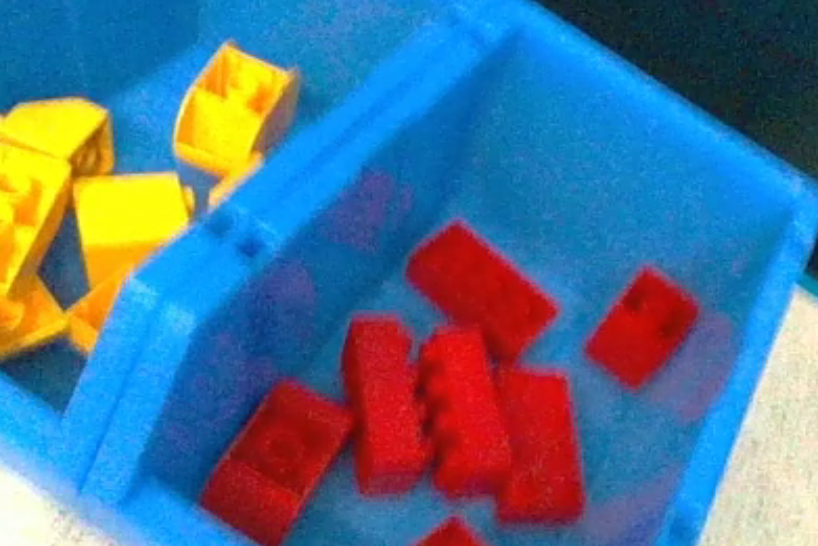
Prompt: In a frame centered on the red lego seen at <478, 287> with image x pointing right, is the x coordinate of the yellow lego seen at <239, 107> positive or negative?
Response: negative

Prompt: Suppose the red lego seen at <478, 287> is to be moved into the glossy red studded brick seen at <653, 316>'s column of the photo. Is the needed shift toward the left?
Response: no

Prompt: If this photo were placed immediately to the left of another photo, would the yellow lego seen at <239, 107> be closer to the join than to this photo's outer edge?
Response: no

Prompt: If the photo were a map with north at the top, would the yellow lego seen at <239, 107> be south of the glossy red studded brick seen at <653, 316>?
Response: no

